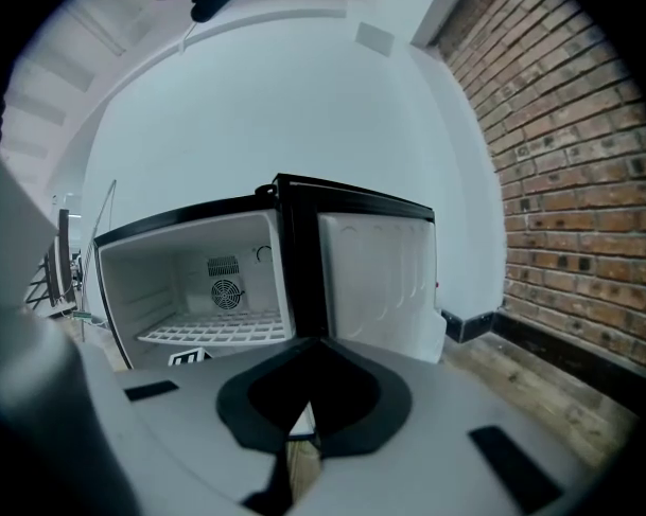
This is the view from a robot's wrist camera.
Estimate the real-world distance between the fridge at (192, 290) and the point at (267, 180). Tell me briefly.
Answer:
Just about 428 mm.
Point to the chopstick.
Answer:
I don't see a chopstick.
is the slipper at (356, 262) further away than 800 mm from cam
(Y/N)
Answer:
I can't find the slipper in this picture.
